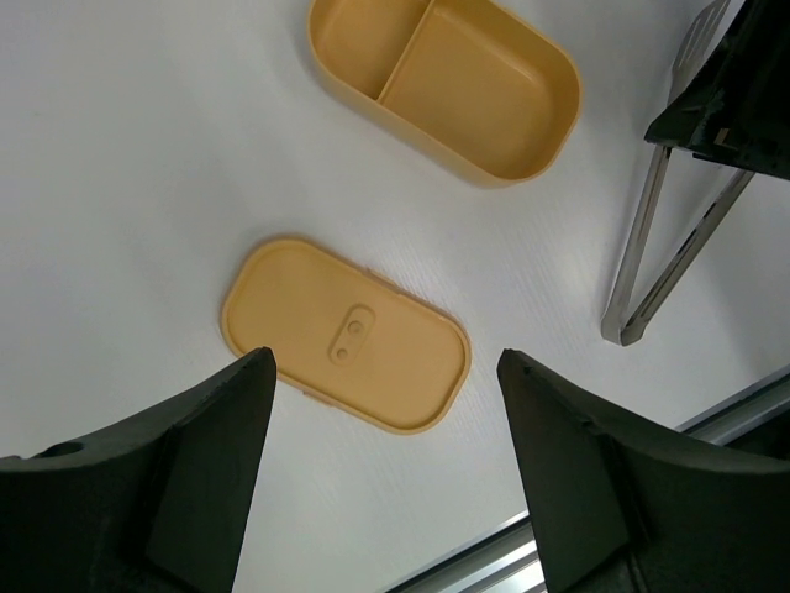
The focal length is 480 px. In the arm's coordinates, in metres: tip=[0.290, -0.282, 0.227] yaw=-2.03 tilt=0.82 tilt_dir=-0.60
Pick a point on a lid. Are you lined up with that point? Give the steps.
Lid: pixel (358, 342)
Spot straight below the gripper: (349, 312)
Offset right in the picture ≈ 0.007 m
Offset up in the picture ≈ -0.023 m
Picture right, in the arm's axes = (cos(yaw), sin(yaw)) = (cos(-2.03), sin(-2.03)) = (-0.443, -0.896)
Picture up, in the arm's axes = (-sin(yaw), cos(yaw)) = (0.896, -0.443)
Move = offset right × picture right + offset up × picture up = 0.007 × (-0.443, -0.896) + (-0.023) × (0.896, -0.443) = (-0.024, 0.004) m
Target = tip + move = (0.290, -0.282) + (-0.024, 0.004) = (0.266, -0.278) m
Distance to move = √((-0.024)² + 0.004²) = 0.024 m
Lined up (within 0.02 m)? 0.024 ≥ 0.02, so no
